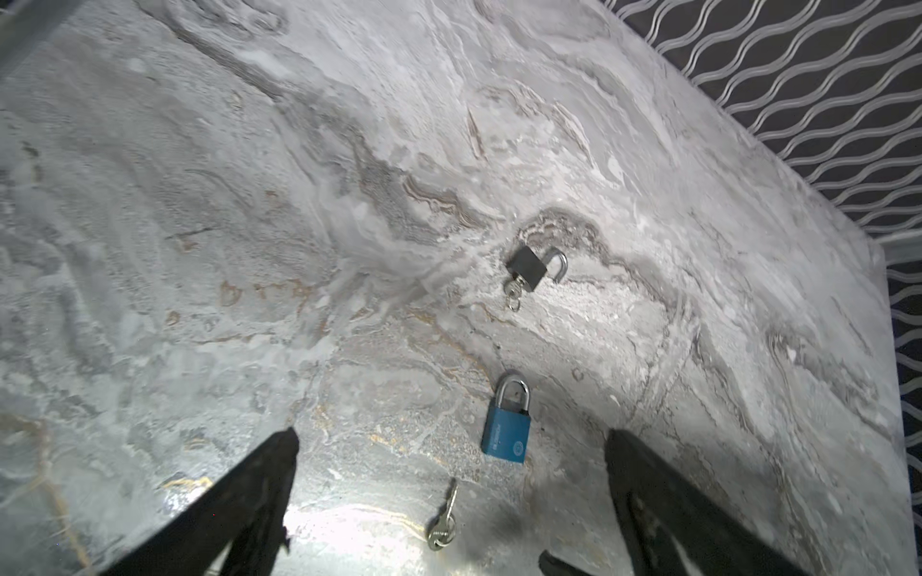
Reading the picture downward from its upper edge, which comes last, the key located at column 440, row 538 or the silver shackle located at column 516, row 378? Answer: the key
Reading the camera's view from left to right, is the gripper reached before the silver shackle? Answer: yes
